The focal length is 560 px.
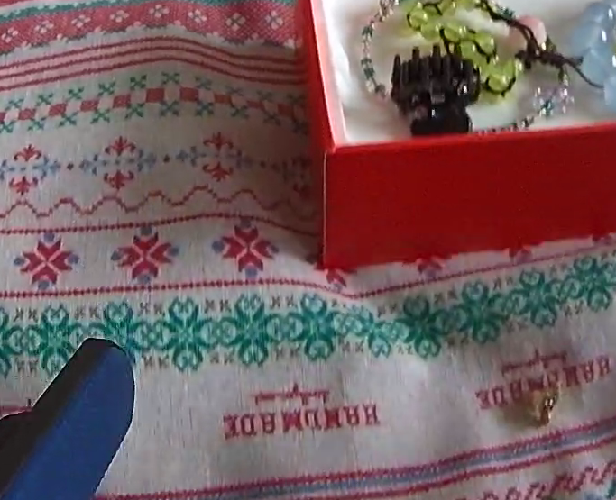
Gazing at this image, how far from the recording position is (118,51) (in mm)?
217

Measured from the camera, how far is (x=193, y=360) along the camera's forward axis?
0.172m

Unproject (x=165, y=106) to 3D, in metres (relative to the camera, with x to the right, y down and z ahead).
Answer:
(-0.046, -0.045, 0.205)

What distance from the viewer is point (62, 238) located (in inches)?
7.21

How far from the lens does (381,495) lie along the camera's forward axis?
0.531 ft

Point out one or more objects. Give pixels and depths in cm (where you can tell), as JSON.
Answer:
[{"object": "red box", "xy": [567, 186], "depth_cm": 16.9}, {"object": "blue bead bracelet", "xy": [612, 74]}, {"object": "green bead bracelet", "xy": [459, 38]}]

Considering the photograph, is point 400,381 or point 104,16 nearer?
point 400,381

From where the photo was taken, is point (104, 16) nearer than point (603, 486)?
No

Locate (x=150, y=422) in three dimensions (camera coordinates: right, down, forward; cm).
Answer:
(-4.2, 4.6, 16.7)

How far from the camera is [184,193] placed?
19.1 centimetres

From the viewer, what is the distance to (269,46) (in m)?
0.234

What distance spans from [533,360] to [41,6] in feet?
0.711

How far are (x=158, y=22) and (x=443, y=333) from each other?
5.69 inches

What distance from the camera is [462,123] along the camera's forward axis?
171 millimetres

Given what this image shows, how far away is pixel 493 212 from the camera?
17.6 cm

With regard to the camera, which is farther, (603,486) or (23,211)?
(23,211)

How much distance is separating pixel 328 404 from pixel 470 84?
0.302 feet

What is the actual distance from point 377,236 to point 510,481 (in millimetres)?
77
